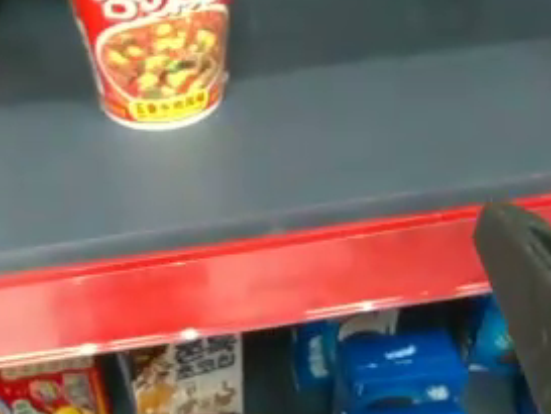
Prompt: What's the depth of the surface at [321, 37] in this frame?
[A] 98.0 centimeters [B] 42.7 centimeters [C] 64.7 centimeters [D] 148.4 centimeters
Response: [B] 42.7 centimeters

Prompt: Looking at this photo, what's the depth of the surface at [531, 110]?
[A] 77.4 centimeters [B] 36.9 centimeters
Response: [B] 36.9 centimeters

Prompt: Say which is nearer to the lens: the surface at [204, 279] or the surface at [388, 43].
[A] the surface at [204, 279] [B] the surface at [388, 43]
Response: [A] the surface at [204, 279]

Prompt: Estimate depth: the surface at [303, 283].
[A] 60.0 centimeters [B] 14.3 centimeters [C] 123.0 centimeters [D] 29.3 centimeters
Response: [D] 29.3 centimeters

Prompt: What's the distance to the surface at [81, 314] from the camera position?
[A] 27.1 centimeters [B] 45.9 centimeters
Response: [A] 27.1 centimeters

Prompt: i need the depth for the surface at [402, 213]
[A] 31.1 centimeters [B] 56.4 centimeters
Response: [A] 31.1 centimeters

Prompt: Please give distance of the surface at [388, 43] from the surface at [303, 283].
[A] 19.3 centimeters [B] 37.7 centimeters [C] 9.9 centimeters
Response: [A] 19.3 centimeters

